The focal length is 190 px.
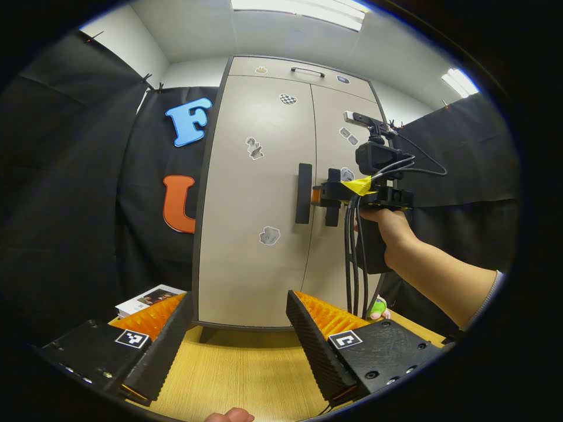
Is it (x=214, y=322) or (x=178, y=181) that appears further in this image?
(x=178, y=181)

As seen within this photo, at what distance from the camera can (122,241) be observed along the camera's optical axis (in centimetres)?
67.0

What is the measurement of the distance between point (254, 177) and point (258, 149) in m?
0.078

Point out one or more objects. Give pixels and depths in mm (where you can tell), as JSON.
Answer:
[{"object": "wooden floor", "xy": [236, 375]}, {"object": "booklet", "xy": [149, 298], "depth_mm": 469}, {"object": "beige shoe cabinet", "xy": [254, 199], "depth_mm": 403}]

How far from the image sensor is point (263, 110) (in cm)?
41.1

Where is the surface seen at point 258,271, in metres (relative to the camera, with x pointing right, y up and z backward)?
(-0.048, -0.158, -0.407)

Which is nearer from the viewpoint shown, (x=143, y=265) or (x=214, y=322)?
(x=214, y=322)

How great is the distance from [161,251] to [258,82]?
895 millimetres

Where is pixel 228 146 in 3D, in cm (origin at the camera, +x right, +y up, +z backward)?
(-11.5, 16.7, -38.9)

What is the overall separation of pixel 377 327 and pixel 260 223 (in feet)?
1.145

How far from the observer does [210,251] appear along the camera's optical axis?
38.5cm

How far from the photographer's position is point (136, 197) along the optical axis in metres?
0.698

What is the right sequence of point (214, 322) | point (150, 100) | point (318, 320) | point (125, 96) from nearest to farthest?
point (318, 320) < point (214, 322) < point (125, 96) < point (150, 100)

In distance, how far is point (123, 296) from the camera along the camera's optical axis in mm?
608

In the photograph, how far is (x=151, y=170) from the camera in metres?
0.734

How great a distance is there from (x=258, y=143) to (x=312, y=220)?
23.6 centimetres

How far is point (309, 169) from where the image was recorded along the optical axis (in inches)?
15.54

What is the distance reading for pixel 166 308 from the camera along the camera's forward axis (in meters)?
0.099
